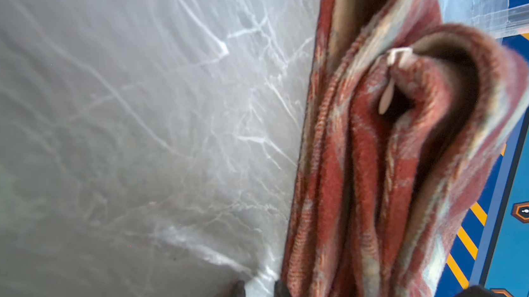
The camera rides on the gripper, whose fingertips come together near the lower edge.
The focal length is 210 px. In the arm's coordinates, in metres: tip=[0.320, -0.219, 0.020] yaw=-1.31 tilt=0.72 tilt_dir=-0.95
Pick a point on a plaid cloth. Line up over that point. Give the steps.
Plaid cloth: at (393, 171)
Where the gripper would land: (248, 284)
Error right in the picture ≈ 0.043 m
Error up in the picture ≈ 0.052 m
Picture right, in the arm's axes = (cos(yaw), sin(yaw)) = (cos(-1.31), sin(-1.31)) = (0.258, -0.966)
Picture up, in the arm's axes = (-sin(yaw), cos(yaw)) = (0.966, 0.258)
Move = error right × picture right + error up × picture up = 0.043 × (0.258, -0.966) + 0.052 × (0.966, 0.258) = (0.061, -0.028) m
Target = tip + move = (0.320, -0.219) + (0.061, -0.028) = (0.381, -0.247) m
Length of the move = √(0.061² + (-0.028)²) = 0.067 m
Lined up already (within 0.02 m)? 0.067 ≥ 0.02, so no
